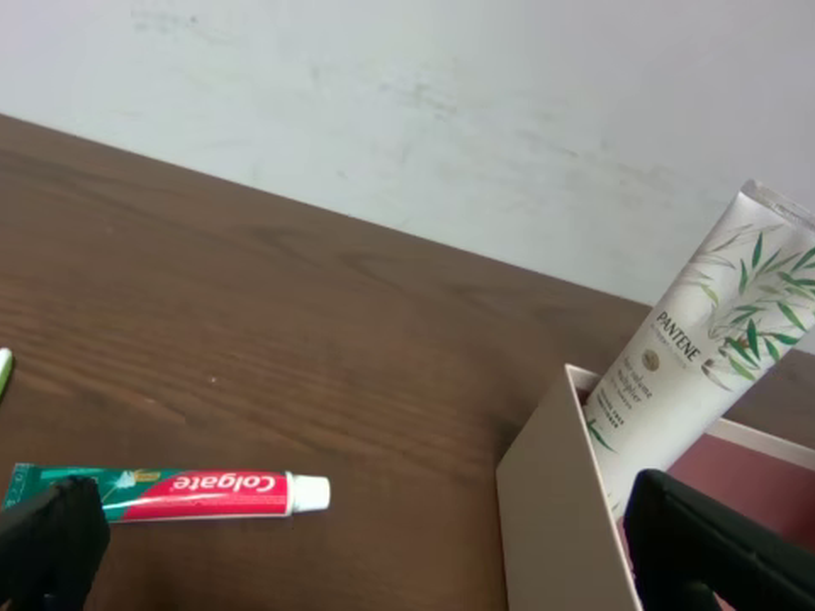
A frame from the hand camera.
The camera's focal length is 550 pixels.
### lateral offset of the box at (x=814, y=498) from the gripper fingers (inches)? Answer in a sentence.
The off-center distance of the box at (x=814, y=498) from the gripper centerline is 11.0 in to the right.

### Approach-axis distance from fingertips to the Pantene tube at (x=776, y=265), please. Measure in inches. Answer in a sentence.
Projected onto the approach axis, the distance from the fingertips to the Pantene tube at (x=776, y=265) comes to 5.0 in.

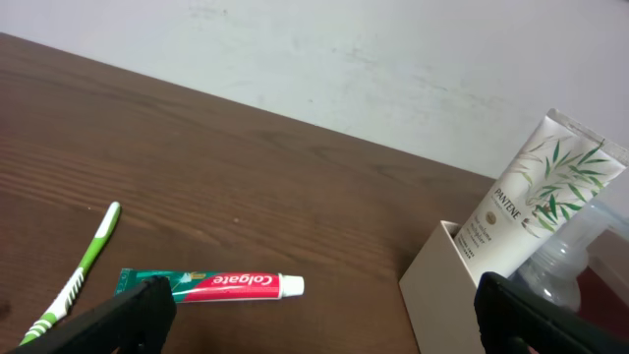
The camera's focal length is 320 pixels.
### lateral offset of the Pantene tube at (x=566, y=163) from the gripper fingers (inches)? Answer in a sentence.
The off-center distance of the Pantene tube at (x=566, y=163) from the gripper centerline is 6.5 in to the right.

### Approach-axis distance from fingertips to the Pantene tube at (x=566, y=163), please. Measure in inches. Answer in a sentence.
Projected onto the approach axis, the distance from the fingertips to the Pantene tube at (x=566, y=163) comes to 4.7 in.

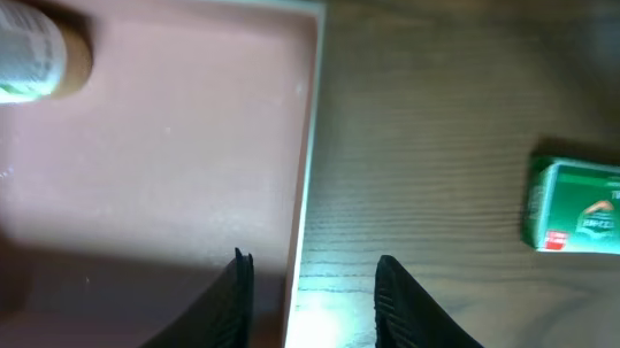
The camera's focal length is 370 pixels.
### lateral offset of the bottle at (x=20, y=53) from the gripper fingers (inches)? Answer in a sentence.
The off-center distance of the bottle at (x=20, y=53) from the gripper centerline is 5.1 in to the left.

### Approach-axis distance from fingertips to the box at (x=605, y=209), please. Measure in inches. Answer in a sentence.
Projected onto the approach axis, the distance from the fingertips to the box at (x=605, y=209) comes to 4.3 in.

